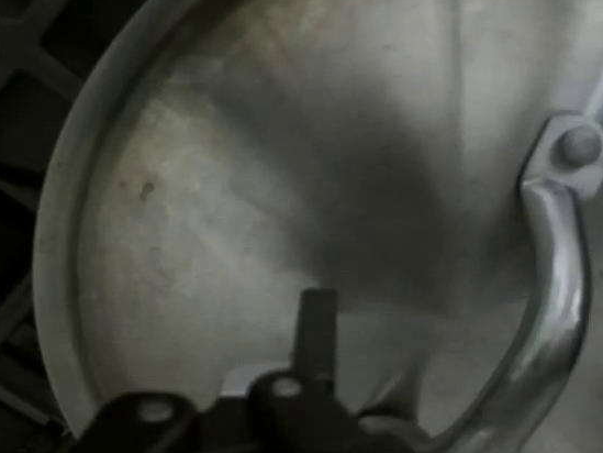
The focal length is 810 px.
From the camera's point of view, is the point at (398, 449) more than 5.6 centimetres away?
Answer:
Yes
What's the depth of the lid at (406, 200) in this frame? Don't use digits.
Answer:
Eighteen centimetres
Could you work out the distance between the arched metal handle at (570, 279) and the lid at (406, 200)? Don't use digits.
Answer:
Four centimetres
dist the point at (202, 311) to the point at (105, 366)? Don't use digits.
Answer:
Three centimetres
Which would the camera see as farther away: the point at (277, 346) or the arched metal handle at (570, 279)?
Answer:
The point at (277, 346)
